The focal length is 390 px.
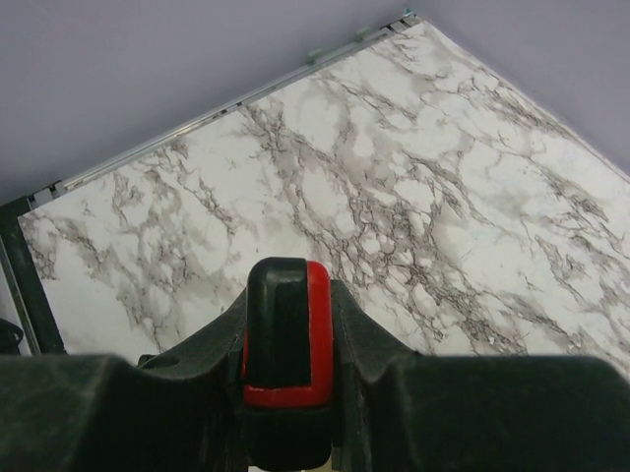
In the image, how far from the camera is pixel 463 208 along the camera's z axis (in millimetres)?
499

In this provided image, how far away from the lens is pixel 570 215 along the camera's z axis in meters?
0.493

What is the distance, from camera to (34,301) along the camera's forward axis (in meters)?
0.454

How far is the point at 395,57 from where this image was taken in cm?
62.7

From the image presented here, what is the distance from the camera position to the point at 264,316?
85 millimetres

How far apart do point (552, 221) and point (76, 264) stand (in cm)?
60.1

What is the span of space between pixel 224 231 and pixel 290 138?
0.557 ft

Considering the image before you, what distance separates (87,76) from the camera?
0.477m

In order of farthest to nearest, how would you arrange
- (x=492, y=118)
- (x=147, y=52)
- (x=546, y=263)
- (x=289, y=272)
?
(x=492, y=118) → (x=147, y=52) → (x=546, y=263) → (x=289, y=272)

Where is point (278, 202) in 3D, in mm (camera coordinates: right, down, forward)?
(-52, -48, 506)

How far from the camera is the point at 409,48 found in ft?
2.088

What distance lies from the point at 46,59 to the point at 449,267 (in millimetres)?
529

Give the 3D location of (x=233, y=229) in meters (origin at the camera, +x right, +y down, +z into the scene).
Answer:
(-0.107, -0.012, 0.490)

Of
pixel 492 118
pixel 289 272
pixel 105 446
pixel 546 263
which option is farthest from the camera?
pixel 492 118

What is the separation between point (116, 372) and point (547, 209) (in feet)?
1.845

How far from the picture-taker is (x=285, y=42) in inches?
24.19

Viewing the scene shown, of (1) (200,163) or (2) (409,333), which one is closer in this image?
(2) (409,333)

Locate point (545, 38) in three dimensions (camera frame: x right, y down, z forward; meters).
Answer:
(0.314, -0.276, 0.526)

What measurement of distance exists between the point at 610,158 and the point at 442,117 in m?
0.238

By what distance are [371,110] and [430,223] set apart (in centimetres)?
20.3

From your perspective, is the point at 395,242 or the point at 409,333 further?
the point at 395,242

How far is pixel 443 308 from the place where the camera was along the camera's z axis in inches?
17.36

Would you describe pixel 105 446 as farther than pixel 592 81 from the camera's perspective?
No
